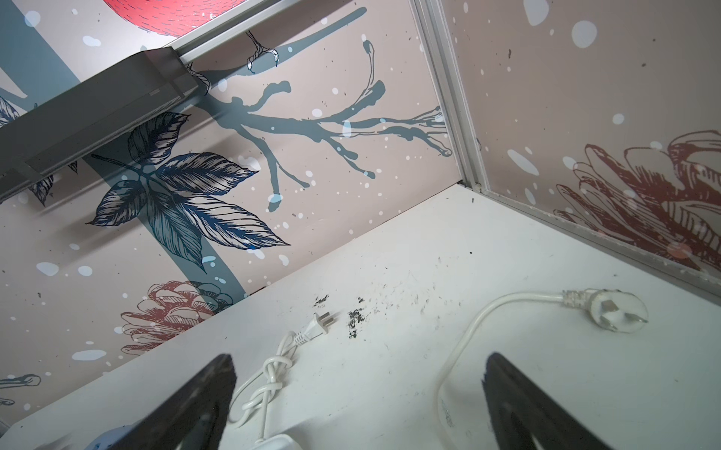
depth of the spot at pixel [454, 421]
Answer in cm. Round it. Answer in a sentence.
The z-distance from the camera to the spot at pixel [454, 421] is 21 cm.
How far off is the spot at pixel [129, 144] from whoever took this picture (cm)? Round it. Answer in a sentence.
The camera is separated from the spot at pixel [129, 144] by 47 cm.
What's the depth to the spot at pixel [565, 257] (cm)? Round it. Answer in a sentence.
As far as I can tell, the spot at pixel [565, 257] is 28 cm from the camera.
